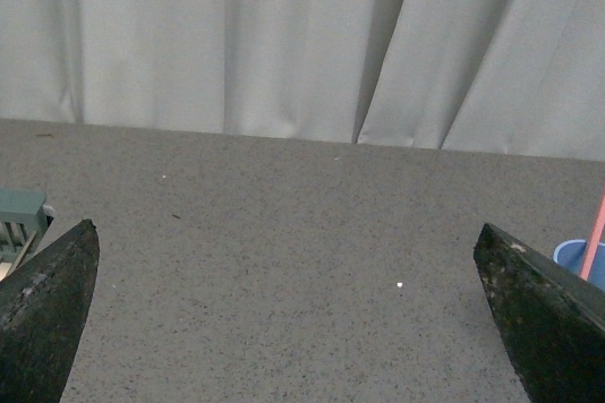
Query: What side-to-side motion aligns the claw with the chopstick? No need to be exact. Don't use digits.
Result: twenty-five centimetres right
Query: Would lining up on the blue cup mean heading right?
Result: yes
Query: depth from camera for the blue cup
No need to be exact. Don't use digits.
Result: thirty-five centimetres
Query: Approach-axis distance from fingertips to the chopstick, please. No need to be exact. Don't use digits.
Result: eighteen centimetres
